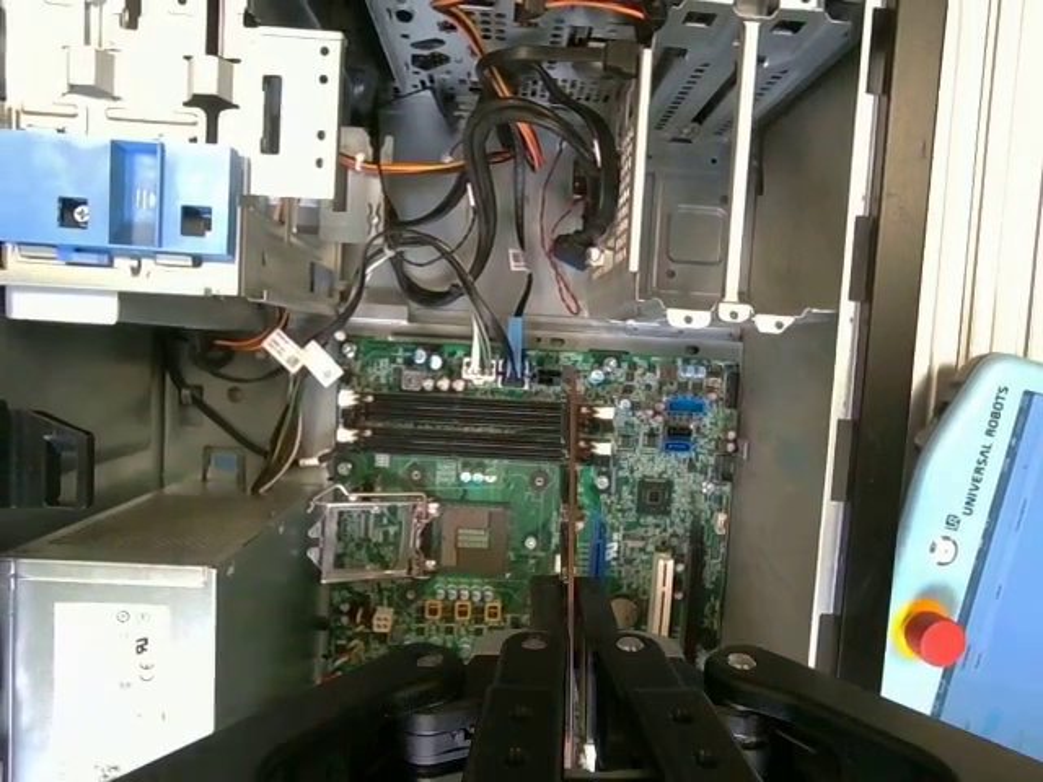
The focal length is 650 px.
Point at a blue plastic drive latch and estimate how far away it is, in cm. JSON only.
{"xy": [123, 196], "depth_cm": 22.9}
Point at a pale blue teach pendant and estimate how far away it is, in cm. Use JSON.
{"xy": [978, 507], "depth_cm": 38.3}
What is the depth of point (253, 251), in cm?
24.8
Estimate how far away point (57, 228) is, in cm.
22.4
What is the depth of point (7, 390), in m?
0.242
